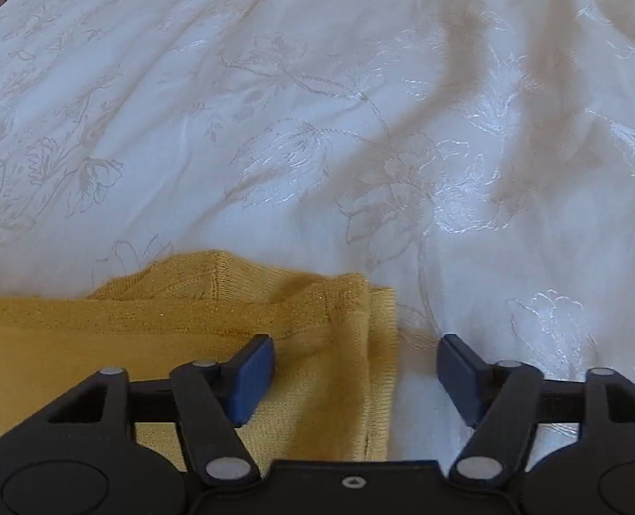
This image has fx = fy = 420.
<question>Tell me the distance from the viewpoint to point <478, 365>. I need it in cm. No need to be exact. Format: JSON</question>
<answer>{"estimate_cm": 10}</answer>
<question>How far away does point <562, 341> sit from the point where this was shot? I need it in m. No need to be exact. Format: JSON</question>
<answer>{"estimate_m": 0.14}</answer>
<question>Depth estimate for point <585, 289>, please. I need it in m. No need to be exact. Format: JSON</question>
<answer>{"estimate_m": 0.15}</answer>
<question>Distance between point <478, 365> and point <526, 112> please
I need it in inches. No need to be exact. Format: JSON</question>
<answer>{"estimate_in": 6}</answer>
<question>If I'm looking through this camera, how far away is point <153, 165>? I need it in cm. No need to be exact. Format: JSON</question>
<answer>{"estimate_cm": 24}</answer>
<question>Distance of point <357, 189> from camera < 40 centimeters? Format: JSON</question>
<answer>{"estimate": true}</answer>
